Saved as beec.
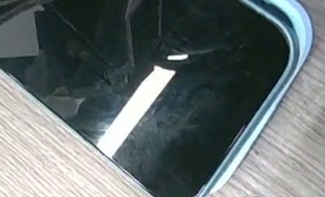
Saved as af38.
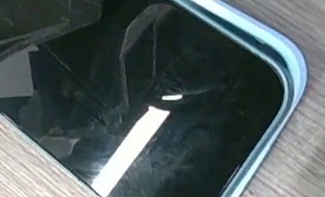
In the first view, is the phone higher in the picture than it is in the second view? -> yes
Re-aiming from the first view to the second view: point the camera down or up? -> up
